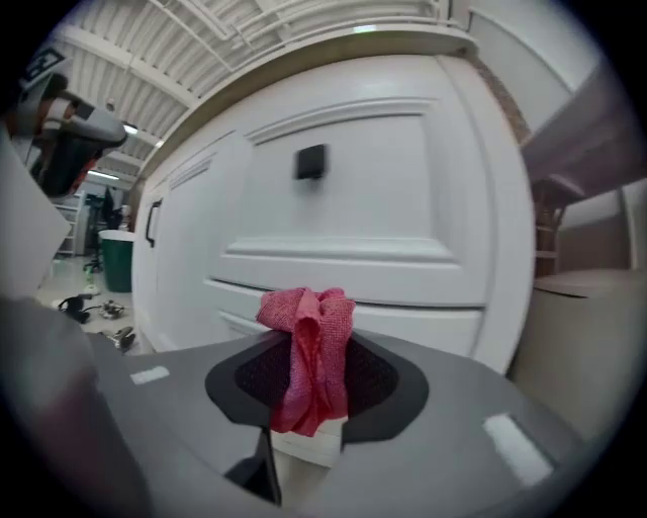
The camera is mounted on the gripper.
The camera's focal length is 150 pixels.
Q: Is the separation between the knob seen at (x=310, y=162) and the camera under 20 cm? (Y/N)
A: Y
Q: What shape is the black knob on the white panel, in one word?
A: Square
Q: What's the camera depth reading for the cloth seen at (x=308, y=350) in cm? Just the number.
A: 8.9
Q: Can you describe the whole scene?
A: A gripper holds a crumpled pinkish-red cloth in front of white cabinetry with black hardware. In the background on the left are a green bin and some items on the floor, beneath a white ceiling with exposed beams and pipes.
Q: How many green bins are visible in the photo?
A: Just one
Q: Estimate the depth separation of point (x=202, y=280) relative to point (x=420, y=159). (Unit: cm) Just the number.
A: 7.5
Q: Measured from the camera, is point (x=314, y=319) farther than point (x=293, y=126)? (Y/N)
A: N
